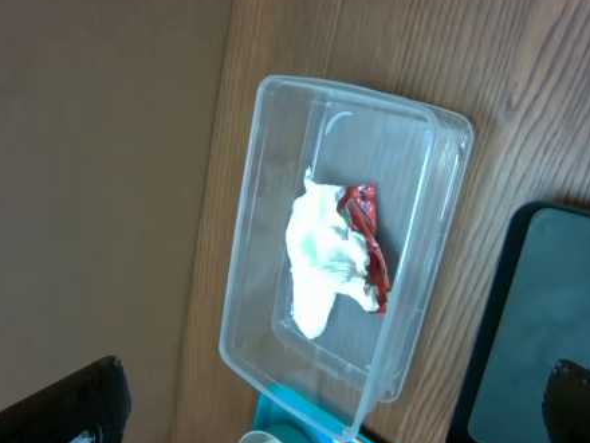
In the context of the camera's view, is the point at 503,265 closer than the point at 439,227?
Yes

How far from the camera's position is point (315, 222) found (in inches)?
19.11

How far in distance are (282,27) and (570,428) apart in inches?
20.68

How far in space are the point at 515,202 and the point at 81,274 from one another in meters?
0.49

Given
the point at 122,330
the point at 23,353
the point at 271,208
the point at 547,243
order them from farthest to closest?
the point at 122,330
the point at 23,353
the point at 271,208
the point at 547,243

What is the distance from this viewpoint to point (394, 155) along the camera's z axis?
1.458 feet

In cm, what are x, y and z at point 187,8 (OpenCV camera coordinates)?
(-12.9, -25.6, 53.6)

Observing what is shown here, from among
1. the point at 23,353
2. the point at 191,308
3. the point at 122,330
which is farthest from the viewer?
the point at 191,308

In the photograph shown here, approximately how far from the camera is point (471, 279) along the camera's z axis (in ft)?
1.35

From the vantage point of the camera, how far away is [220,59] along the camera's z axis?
59.4cm

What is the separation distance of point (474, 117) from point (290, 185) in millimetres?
213

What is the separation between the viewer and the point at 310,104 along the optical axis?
1.578 ft

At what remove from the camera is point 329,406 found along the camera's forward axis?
54.2cm

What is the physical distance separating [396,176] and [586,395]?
0.39 m

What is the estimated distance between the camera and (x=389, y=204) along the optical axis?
456 mm

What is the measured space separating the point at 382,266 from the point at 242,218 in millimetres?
152

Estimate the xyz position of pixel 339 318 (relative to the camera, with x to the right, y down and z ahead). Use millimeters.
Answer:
(54, 115, 511)

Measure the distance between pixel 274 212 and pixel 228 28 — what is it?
267mm

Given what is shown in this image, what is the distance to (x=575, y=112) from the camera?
33.9 centimetres

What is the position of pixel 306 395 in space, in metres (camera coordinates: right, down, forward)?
(0.016, 0.225, 0.562)

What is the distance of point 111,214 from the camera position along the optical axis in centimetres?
55.3

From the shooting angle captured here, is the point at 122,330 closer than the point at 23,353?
No

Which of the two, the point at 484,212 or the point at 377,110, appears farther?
the point at 377,110
